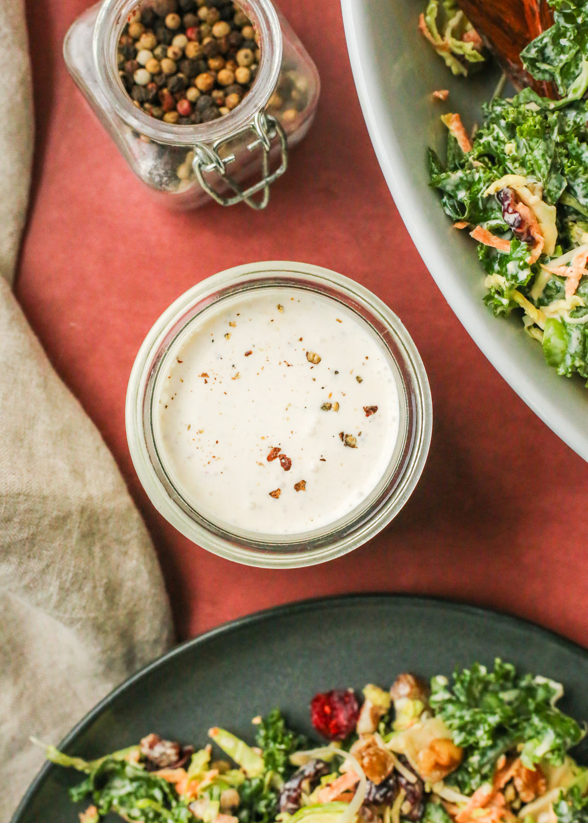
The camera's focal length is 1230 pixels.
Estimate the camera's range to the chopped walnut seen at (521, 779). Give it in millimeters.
373 mm
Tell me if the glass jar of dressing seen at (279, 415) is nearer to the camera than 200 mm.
Nope
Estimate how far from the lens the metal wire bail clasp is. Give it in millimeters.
352 mm
